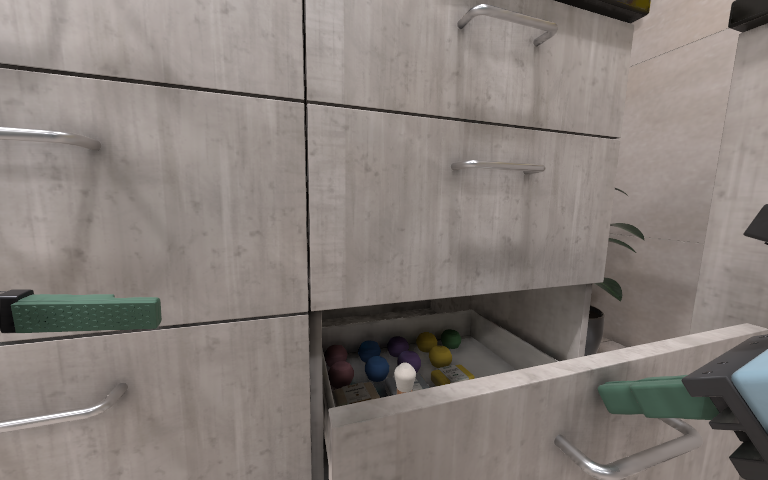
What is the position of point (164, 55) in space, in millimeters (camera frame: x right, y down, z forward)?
(-209, -175, 272)

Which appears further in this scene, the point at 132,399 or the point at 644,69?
the point at 644,69

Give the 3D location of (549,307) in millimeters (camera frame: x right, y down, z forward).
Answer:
(341, 139, 591)

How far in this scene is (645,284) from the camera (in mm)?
997

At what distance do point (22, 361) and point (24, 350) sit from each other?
1.1cm

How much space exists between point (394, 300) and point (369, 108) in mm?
242

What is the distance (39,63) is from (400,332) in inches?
28.63

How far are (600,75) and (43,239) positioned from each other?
71.3cm

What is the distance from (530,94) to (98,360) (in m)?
0.60

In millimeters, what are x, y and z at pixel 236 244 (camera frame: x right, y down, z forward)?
(-161, 5, 313)

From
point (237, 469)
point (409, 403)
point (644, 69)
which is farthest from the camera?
point (644, 69)

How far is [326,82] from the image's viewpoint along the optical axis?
32.0cm

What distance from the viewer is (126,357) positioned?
29.5 centimetres

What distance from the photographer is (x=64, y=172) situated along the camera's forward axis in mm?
261

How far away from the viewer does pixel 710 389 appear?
0.486ft

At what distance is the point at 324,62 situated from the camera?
316mm

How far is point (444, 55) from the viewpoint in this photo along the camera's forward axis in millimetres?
358

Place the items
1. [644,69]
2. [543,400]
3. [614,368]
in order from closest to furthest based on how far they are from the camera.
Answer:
[543,400]
[614,368]
[644,69]

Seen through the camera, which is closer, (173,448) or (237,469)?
(173,448)

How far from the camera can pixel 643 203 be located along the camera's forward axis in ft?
3.27

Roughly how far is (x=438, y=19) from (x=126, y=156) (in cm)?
37.3

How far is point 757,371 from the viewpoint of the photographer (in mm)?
136
